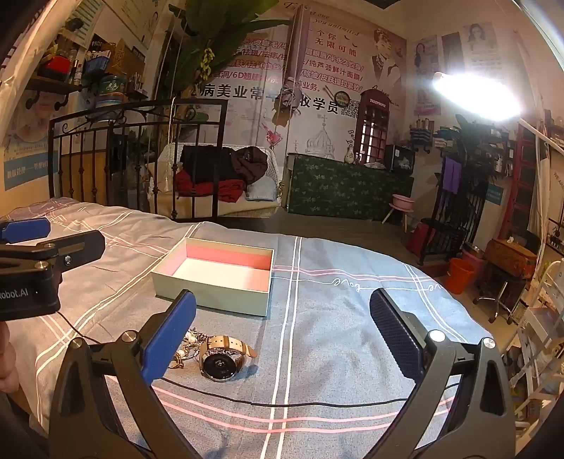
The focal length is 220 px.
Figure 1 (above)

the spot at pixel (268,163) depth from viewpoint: 2026 mm
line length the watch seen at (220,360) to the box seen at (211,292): 118 mm
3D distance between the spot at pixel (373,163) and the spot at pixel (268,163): 1739 mm
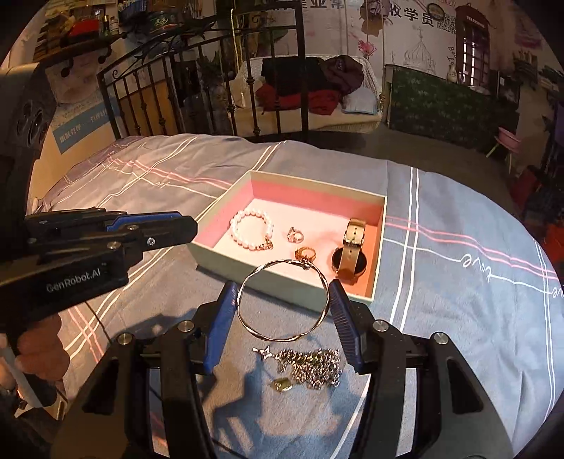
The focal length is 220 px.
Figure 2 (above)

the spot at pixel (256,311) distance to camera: 203 mm
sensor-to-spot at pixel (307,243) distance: 265 mm
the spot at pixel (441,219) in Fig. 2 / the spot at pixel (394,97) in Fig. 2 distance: 2154 mm
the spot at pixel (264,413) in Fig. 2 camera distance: 128 mm
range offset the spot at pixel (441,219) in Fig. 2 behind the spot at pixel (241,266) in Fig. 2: 71 mm
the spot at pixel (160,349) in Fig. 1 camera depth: 64 mm
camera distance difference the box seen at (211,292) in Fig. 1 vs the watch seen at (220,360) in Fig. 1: 99 mm
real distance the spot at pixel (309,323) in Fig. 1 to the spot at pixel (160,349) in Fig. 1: 286 mm
